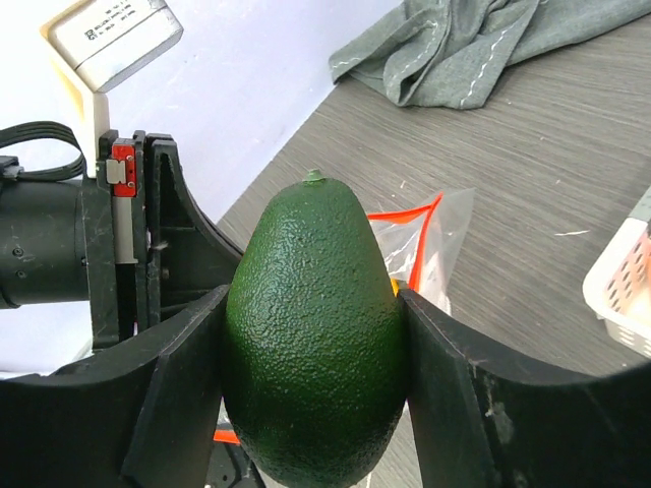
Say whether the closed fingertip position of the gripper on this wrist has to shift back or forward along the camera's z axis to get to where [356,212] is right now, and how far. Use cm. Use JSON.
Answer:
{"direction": "back", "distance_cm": 2.9}

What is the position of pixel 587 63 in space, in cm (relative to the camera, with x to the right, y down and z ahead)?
(27.5, -19.0, 40.6)

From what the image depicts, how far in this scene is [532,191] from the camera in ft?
1.245

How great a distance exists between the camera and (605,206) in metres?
0.338

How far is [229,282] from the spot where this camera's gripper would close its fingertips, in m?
0.073

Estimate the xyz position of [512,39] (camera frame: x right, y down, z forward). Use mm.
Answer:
(210, -229, 431)

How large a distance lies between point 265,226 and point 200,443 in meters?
0.064

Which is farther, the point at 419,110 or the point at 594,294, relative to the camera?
the point at 419,110

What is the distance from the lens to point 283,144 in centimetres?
64.4

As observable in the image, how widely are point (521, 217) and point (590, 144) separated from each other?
0.091 m

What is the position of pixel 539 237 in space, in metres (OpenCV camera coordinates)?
(0.198, -0.010, 0.357)

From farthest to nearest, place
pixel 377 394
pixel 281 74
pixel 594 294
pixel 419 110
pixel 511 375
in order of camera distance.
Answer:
pixel 281 74 > pixel 419 110 > pixel 594 294 > pixel 377 394 > pixel 511 375

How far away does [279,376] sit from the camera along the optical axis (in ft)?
0.334

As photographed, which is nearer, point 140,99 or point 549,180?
point 549,180

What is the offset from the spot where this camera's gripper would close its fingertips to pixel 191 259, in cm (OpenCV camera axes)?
(-6.0, -1.2, 4.5)

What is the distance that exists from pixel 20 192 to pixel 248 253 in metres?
0.112

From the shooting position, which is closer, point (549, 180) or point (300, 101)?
point (549, 180)

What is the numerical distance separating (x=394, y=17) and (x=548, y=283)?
42.2 centimetres

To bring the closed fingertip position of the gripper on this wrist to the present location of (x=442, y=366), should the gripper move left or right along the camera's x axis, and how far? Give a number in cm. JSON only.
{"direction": "right", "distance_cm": 3.1}

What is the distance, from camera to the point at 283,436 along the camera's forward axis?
0.338 feet

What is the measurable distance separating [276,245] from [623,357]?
30.2 cm

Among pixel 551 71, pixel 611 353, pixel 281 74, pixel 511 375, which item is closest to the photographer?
pixel 511 375

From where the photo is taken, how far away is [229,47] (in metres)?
0.566

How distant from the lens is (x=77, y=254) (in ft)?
0.538

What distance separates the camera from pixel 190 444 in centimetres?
10.0

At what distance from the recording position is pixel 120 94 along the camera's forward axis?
20.70 inches

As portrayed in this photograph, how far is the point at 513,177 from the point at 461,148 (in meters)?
0.073
